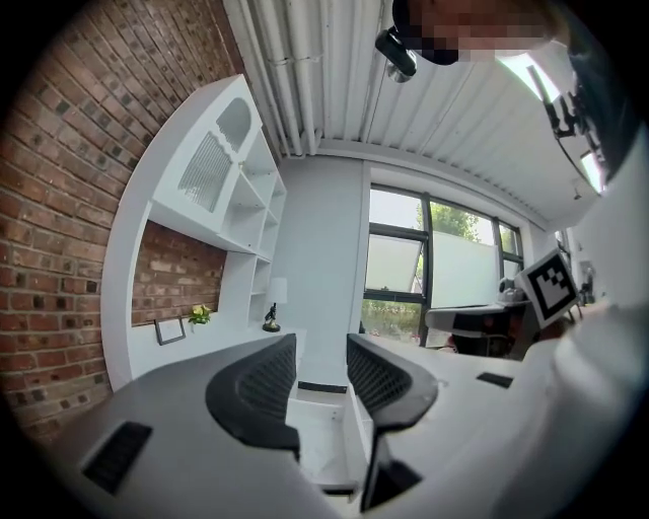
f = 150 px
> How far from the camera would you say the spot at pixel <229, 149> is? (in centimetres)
49.1
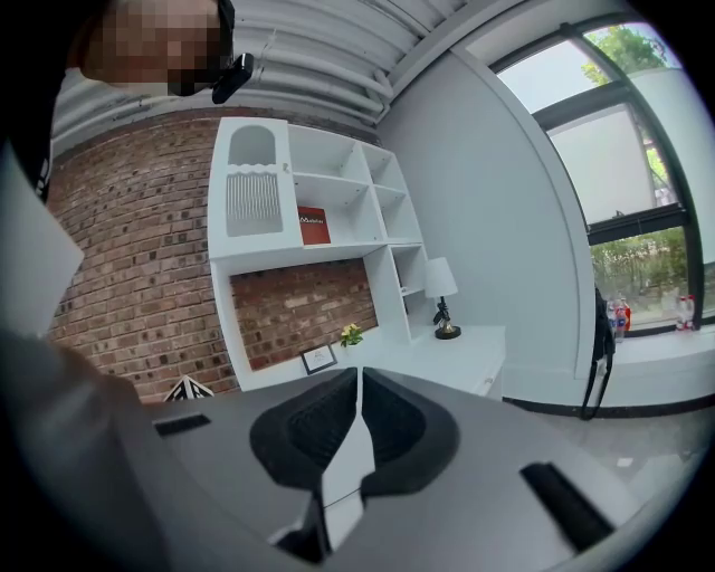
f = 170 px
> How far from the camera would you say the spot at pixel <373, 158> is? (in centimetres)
96.8
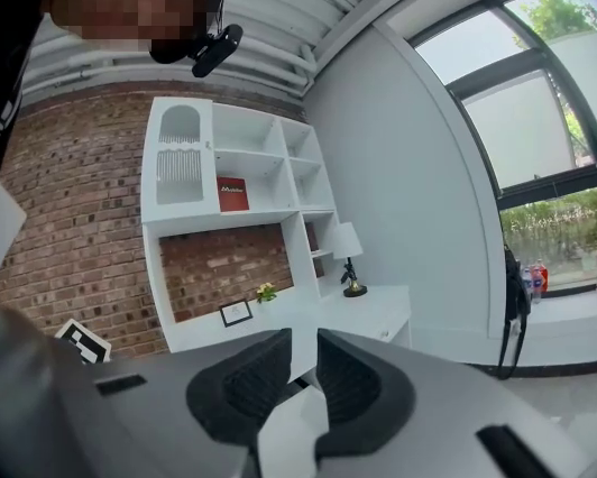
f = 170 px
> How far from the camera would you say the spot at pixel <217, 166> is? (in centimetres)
84.6
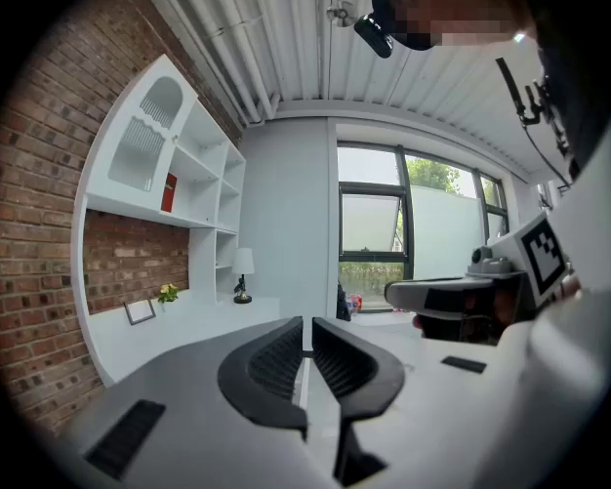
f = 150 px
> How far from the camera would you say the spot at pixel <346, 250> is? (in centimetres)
182.3
